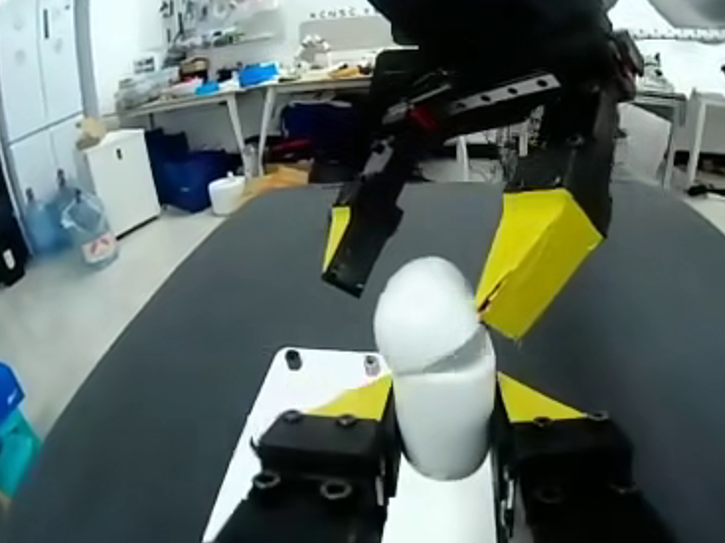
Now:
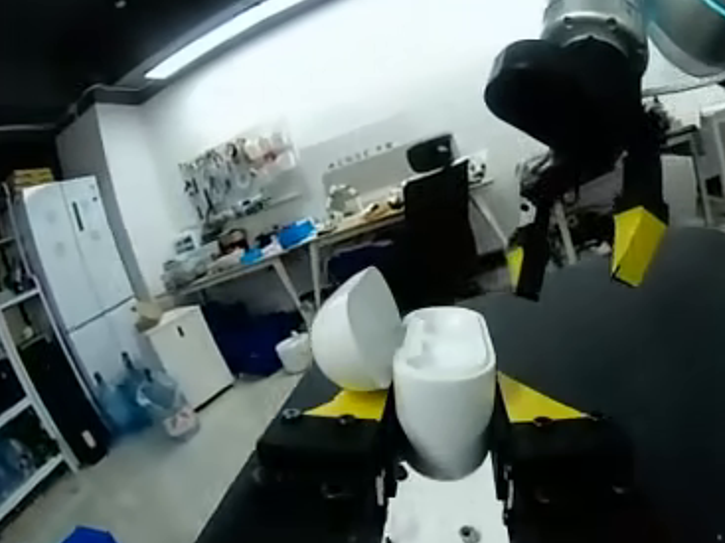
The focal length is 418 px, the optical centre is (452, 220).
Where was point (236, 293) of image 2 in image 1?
[182, 123]
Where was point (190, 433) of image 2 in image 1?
[107, 261]
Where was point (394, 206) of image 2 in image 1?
[362, 70]
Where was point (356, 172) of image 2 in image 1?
[335, 28]
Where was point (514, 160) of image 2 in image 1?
hidden
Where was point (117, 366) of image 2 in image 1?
[50, 183]
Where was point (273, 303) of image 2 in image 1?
[216, 139]
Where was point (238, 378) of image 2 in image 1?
[164, 210]
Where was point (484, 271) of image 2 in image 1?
[433, 160]
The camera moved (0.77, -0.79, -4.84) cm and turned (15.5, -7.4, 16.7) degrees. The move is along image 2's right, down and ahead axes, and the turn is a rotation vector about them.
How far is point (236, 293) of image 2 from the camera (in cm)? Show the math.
Match in image 1: (182, 123)
Lens distortion: too large to triangulate
Depth by eye ≈ 304.7 cm
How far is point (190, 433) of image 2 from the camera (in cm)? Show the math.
Match in image 1: (107, 261)
Lens distortion: too large to triangulate
Depth by eye ≈ 188.4 cm
